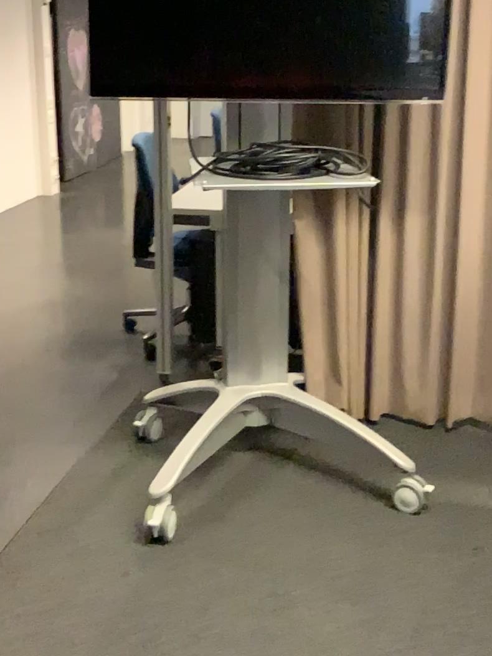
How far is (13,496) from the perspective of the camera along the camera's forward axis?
3.14 metres

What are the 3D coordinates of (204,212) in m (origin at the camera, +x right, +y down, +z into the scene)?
(-0.13, -0.37, 3.17)

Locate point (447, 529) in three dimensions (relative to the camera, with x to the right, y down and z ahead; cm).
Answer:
(59, 59, 296)

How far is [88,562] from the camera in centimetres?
280

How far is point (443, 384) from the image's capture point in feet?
11.8

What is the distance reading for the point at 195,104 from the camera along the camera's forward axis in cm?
313

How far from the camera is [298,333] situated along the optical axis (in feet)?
11.6

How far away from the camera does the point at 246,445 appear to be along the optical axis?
11.5ft

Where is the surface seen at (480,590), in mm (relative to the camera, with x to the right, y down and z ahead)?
(620, 691, 2668)

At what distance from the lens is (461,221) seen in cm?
337

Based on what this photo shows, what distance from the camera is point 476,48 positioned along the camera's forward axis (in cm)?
318

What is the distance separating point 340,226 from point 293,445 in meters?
0.77

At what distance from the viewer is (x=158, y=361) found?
360 cm

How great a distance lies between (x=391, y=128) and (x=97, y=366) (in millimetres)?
1694
